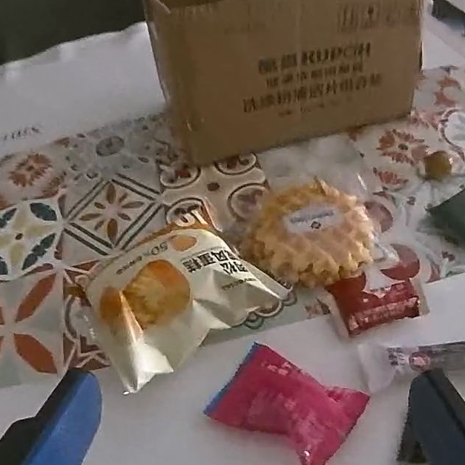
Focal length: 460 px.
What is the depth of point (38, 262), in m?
0.348
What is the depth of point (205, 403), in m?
0.265
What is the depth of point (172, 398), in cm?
26.8
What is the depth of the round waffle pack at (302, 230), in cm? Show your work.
Real size ≈ 8.9 cm
Opposite edges: (258, 209), (370, 263)
Size in pixels = sqrt((370 - 258)^2 + (263 - 209)^2) = 124 px
Depth = focal length * real size / size in pixels = 460 * 8.9 / 124 = 33.0 cm
